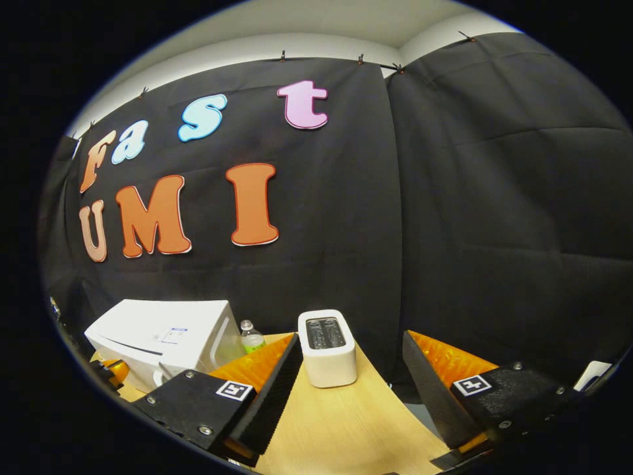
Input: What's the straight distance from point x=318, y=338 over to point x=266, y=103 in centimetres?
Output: Roughly 89 centimeters.
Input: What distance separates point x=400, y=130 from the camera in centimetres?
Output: Roughly 73 centimeters.
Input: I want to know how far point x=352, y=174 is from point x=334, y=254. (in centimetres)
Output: Roughly 34 centimeters.
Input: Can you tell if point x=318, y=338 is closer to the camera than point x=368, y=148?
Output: Yes.
